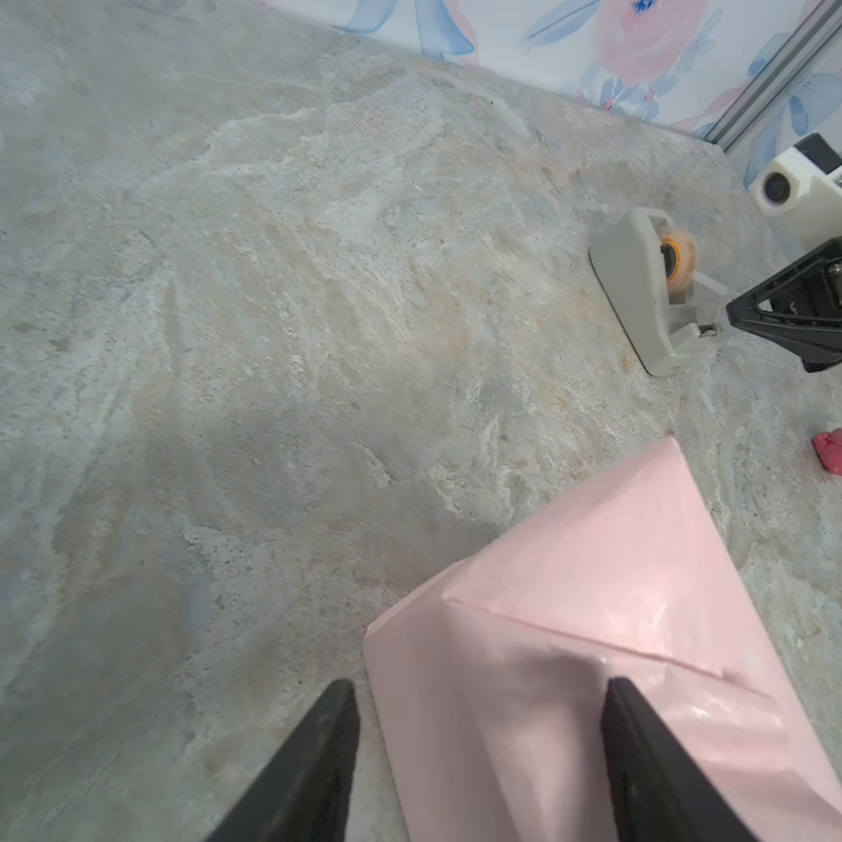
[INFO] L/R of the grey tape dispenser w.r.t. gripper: right
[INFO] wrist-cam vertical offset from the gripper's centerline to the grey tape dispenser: up: 1.4 cm
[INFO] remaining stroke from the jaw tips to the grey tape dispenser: 30.8 cm
